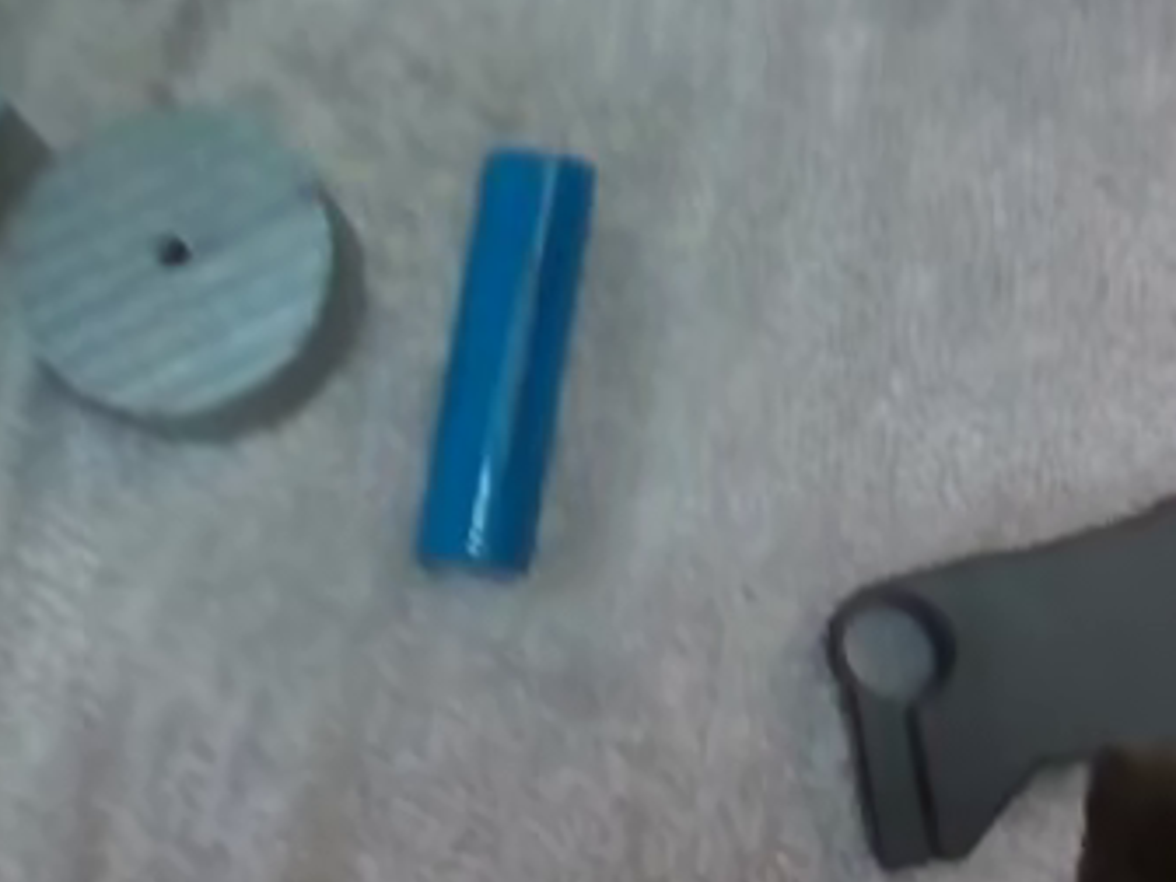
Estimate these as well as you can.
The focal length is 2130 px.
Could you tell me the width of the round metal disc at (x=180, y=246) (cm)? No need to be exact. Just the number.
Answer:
5
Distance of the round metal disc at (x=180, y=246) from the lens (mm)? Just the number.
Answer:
321
